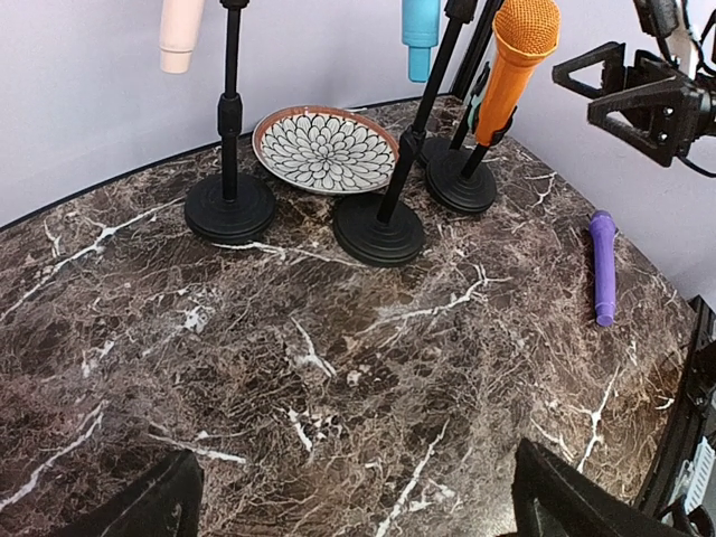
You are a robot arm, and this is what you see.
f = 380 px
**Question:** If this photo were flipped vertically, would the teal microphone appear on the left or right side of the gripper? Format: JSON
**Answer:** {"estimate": "right"}

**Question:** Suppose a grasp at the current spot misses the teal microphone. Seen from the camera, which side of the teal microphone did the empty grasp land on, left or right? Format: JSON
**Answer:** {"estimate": "left"}

